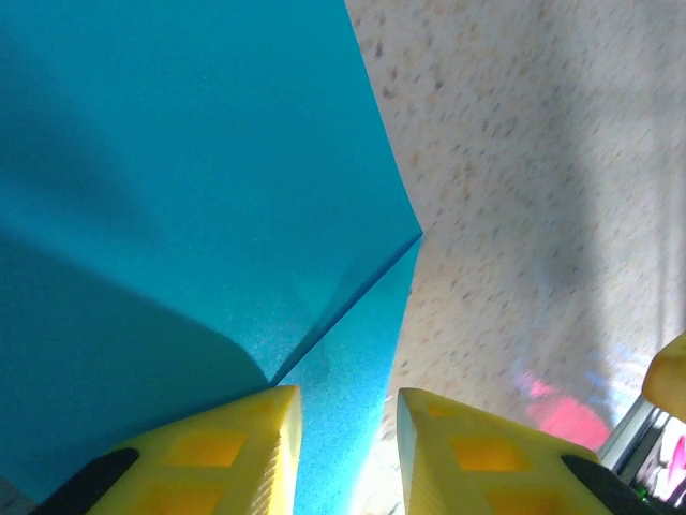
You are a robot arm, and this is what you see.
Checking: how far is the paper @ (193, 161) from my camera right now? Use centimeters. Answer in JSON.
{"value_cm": 7.3}
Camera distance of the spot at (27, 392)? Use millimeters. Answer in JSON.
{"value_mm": 61}
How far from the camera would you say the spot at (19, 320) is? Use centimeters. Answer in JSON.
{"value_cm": 6.0}
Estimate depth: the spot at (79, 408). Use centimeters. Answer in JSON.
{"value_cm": 6.6}
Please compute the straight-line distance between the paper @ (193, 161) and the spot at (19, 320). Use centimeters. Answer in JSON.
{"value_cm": 3.6}
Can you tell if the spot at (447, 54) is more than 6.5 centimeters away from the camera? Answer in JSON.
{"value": true}
